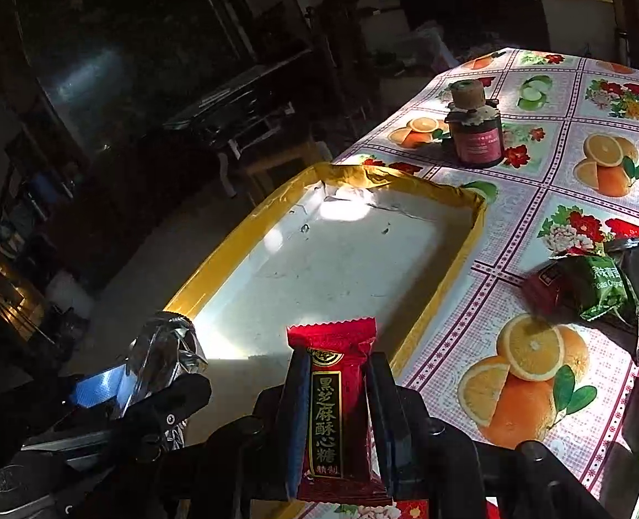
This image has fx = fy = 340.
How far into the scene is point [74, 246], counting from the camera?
2.26 metres
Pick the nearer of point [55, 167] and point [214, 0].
point [55, 167]
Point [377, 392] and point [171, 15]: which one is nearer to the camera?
point [377, 392]
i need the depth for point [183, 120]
1.63 metres
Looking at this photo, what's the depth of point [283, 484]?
0.06 metres
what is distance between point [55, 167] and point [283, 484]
2.99 metres
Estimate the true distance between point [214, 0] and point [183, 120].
2.03 metres
